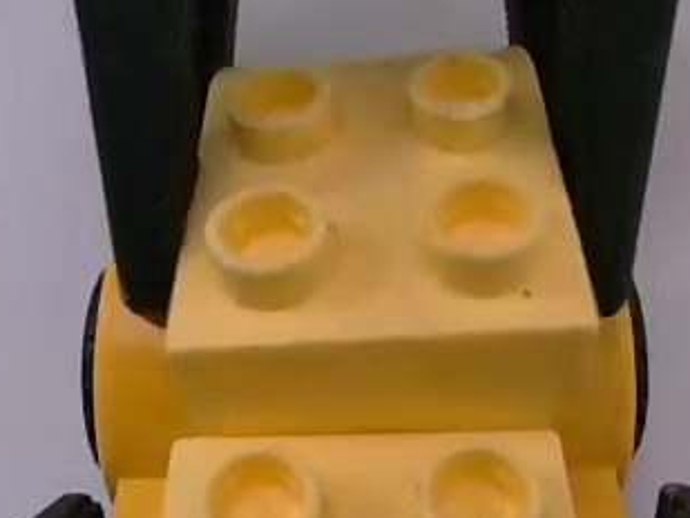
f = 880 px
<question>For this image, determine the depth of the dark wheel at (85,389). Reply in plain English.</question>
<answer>Seen from the camera, the dark wheel at (85,389) lies at a depth of 9.4 cm.</answer>
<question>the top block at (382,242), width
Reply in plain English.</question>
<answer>In reality, the top block at (382,242) is 3.3 cm wide.</answer>
